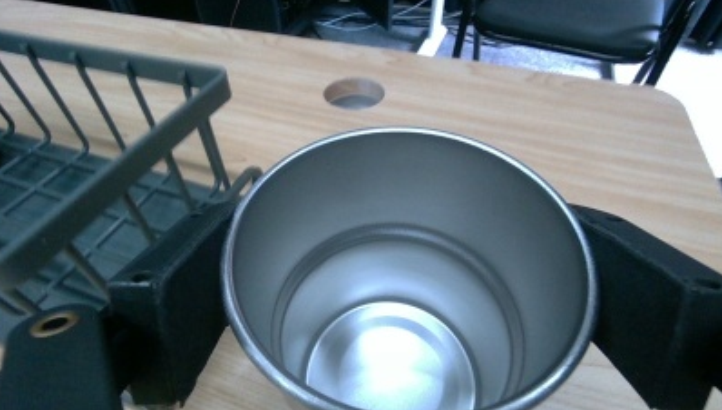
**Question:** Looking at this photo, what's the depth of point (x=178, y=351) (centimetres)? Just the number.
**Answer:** 6.6

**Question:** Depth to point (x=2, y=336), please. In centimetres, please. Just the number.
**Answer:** 16.3

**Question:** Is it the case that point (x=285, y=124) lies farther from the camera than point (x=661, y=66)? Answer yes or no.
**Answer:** no

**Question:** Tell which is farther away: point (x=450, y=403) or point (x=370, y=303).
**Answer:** point (x=370, y=303)

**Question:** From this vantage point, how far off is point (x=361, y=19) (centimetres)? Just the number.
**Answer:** 194.1

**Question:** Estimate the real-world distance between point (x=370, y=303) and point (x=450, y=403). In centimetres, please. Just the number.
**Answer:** 3.9

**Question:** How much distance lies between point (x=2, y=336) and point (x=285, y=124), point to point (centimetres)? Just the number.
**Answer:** 19.8

